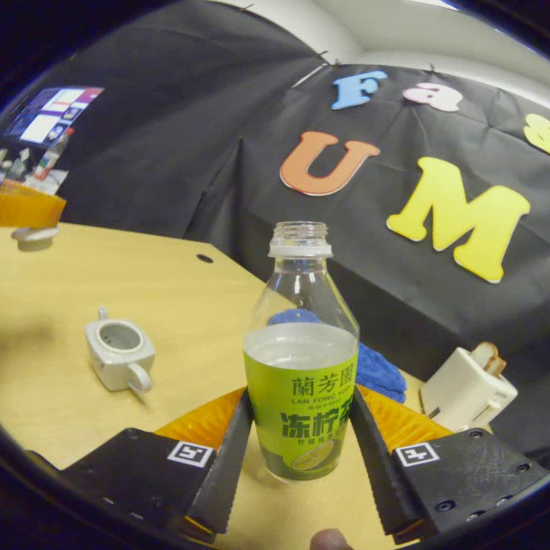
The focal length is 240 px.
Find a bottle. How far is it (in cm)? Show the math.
Location: (301, 329)
Endpoints: (244, 351), (357, 351)
Span in the image = 357 − 244 = 113 px
Real span ≈ 5.4 cm
Distance = focal length × real span / span in the image = 240 × 5.4 / 113 = 11.5 cm
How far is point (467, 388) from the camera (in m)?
0.329
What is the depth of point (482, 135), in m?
0.535
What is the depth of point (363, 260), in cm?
67.1
